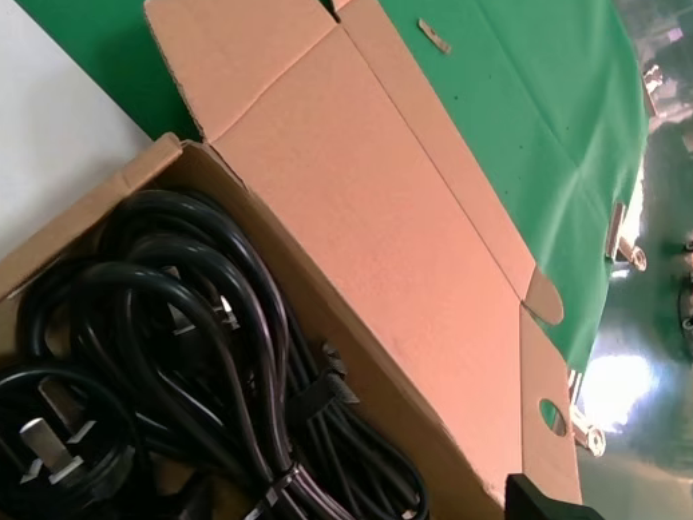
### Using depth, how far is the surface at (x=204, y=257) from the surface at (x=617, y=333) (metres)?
about 2.748 metres

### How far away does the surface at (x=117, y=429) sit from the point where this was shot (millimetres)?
about 157 millimetres

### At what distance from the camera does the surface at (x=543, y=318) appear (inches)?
about 16.0 inches

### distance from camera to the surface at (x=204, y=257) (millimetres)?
about 154 millimetres

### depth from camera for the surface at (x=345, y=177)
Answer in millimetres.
about 243 millimetres

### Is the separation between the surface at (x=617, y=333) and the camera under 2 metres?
no

